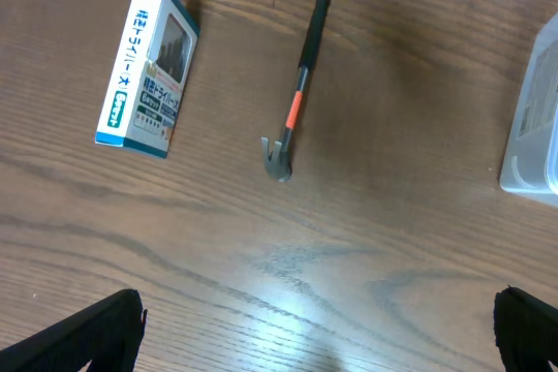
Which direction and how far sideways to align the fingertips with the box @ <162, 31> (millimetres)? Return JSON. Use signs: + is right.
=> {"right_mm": -131}
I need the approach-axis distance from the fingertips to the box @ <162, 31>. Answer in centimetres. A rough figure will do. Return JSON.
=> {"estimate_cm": 22}
